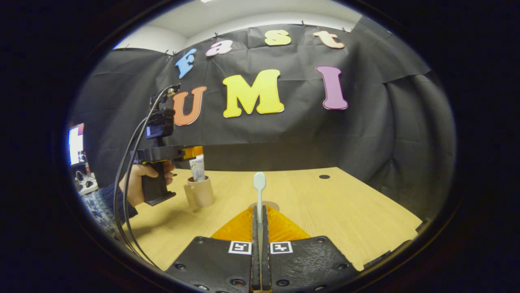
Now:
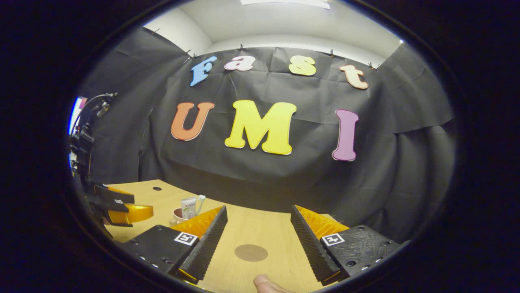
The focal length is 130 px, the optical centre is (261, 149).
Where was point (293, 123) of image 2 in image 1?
[280, 85]
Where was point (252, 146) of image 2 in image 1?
[248, 111]
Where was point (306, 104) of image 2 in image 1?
[288, 67]
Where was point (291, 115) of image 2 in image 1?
[276, 78]
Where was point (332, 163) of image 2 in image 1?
[325, 113]
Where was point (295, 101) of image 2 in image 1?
[277, 67]
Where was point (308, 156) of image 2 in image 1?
[300, 109]
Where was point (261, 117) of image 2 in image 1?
[250, 85]
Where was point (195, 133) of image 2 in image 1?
[195, 115]
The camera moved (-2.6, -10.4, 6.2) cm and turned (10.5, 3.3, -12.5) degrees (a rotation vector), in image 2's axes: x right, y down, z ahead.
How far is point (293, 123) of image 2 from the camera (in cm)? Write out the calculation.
Match in image 1: (280, 85)
Lens distortion: too large to triangulate
Estimated depth ~ 66.6 cm
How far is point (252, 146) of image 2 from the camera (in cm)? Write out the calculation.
Match in image 1: (248, 111)
Lens distortion: too large to triangulate
Estimated depth ~ 68.2 cm
